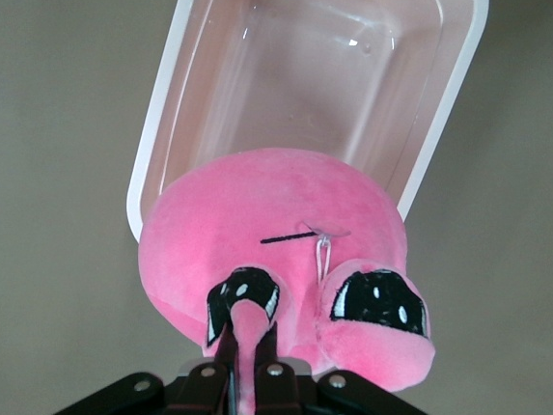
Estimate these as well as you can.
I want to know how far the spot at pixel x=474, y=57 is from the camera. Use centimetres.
43.2
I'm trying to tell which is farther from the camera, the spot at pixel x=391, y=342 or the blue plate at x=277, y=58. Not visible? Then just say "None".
None
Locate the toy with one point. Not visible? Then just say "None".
x=283, y=232
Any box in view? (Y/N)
Y
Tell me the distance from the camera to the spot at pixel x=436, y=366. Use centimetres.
51.8
